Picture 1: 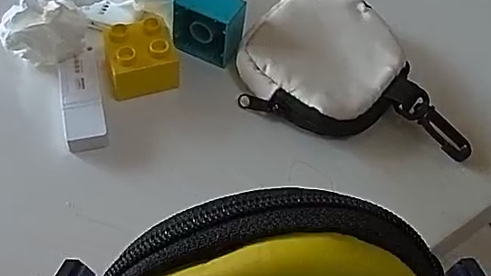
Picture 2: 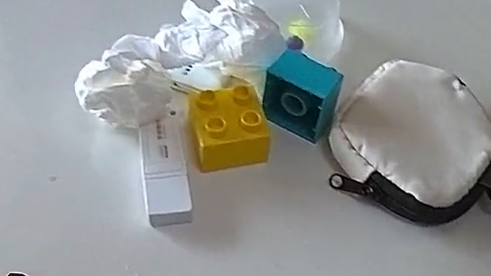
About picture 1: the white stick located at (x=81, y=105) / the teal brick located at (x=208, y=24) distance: 7 centimeters
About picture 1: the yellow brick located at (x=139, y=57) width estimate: 3 centimeters
